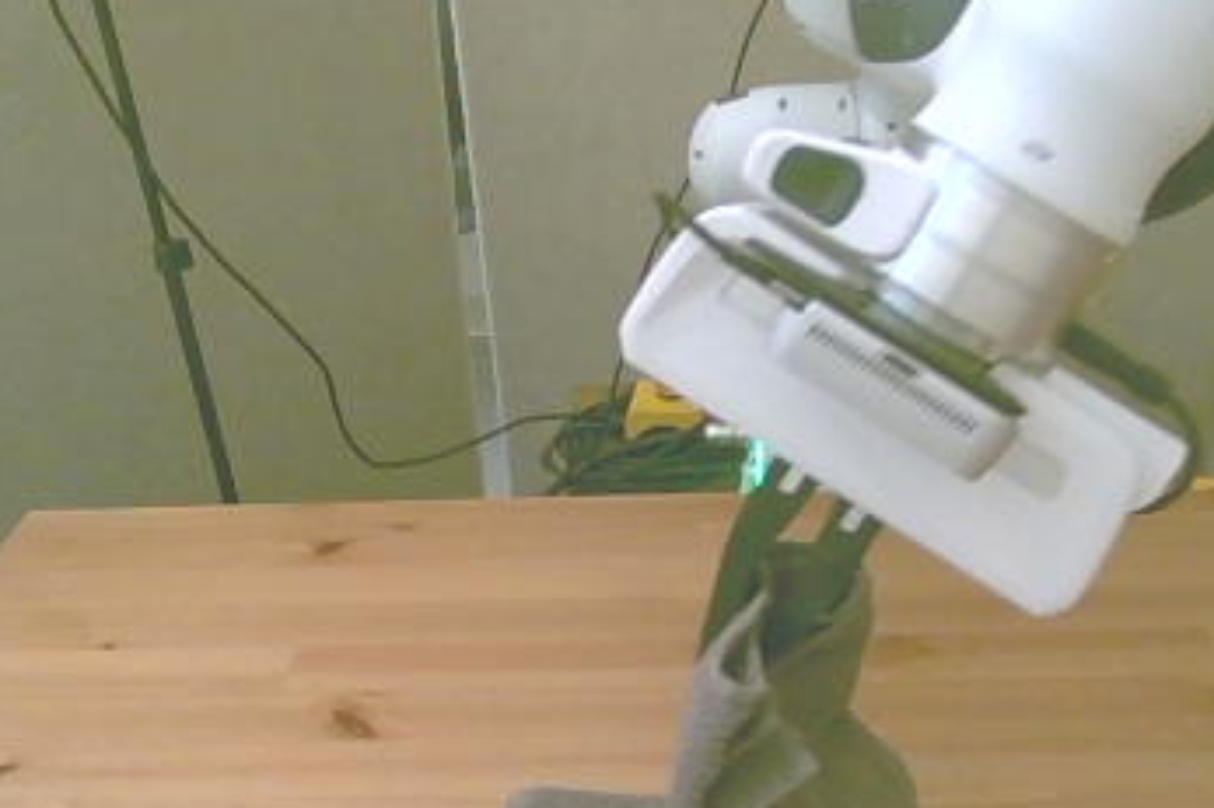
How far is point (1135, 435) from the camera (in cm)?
47.7
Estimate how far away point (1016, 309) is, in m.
0.454
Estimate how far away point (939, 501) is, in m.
0.500
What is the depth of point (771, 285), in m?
0.497
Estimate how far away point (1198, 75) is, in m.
0.423
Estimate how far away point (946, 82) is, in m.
0.467
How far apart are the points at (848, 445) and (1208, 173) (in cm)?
18.6
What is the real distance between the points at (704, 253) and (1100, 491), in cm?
16.5
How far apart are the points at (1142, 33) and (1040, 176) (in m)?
0.049
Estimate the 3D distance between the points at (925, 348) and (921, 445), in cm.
3.9
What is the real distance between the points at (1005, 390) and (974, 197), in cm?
7.2
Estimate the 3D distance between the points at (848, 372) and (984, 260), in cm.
6.8
